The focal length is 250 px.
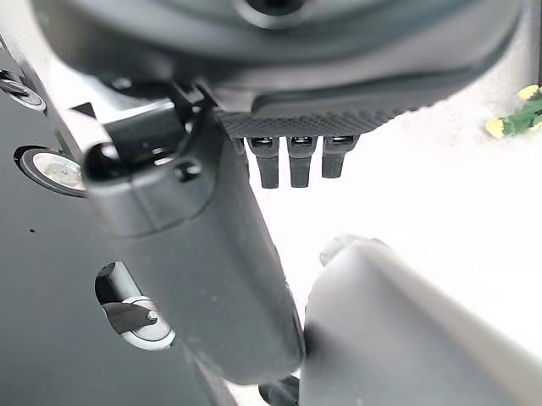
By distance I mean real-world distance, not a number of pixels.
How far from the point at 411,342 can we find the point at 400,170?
1.394 ft

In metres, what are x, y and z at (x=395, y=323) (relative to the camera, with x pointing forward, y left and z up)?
(0.098, -0.048, -0.044)

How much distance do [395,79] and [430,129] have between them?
48.3 centimetres

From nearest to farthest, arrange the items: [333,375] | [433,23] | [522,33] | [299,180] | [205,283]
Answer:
[433,23] < [205,283] < [333,375] < [299,180] < [522,33]

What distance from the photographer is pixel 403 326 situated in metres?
0.096

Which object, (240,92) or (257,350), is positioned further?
(257,350)

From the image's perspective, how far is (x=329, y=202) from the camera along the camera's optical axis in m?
0.496

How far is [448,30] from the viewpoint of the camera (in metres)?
0.042

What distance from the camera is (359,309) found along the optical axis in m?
0.108

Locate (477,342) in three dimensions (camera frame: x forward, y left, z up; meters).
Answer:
(0.106, -0.087, -0.056)

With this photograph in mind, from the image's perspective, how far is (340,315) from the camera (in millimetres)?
110

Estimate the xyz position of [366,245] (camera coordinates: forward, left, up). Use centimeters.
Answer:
(14.0, -5.3, -2.0)

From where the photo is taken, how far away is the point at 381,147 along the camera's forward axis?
47.0cm

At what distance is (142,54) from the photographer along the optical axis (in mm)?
45

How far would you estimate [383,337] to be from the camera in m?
0.095

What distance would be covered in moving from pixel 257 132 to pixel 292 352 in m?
0.077

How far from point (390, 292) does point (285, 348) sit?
0.054 meters

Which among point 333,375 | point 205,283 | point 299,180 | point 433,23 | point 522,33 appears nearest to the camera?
point 433,23

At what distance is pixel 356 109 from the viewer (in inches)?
2.37

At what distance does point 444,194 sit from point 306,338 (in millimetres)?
433

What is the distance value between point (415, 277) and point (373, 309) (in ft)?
0.098

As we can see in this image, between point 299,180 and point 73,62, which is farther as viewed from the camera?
point 299,180

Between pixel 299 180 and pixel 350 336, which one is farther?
pixel 299 180
